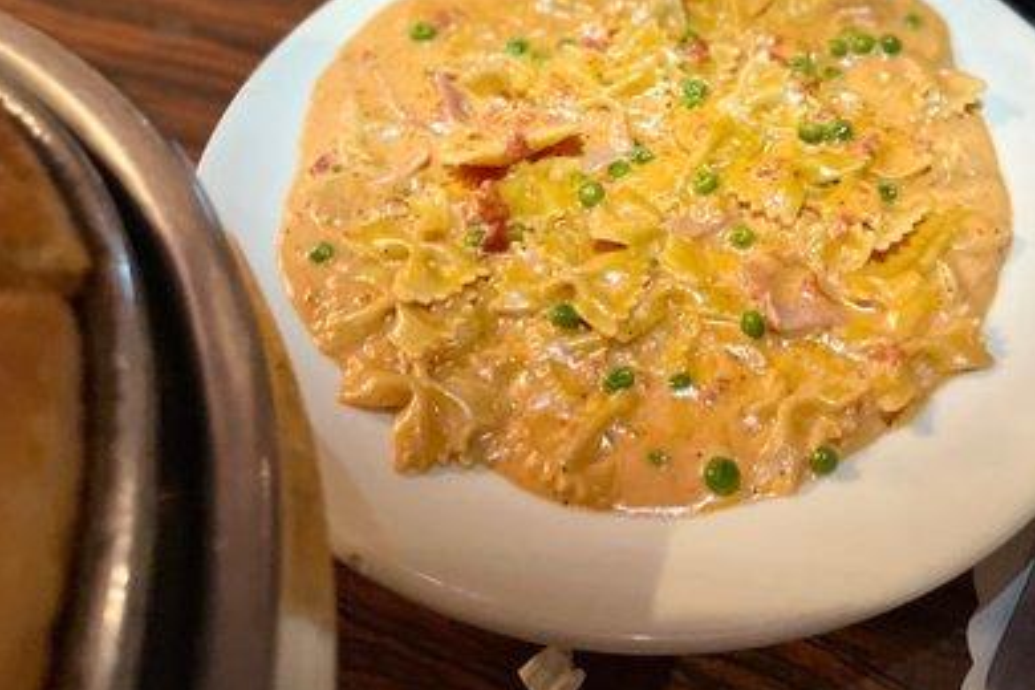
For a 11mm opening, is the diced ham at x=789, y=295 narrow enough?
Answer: no
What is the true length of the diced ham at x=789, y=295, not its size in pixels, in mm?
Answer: 37
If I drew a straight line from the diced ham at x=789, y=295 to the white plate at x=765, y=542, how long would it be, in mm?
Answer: 99
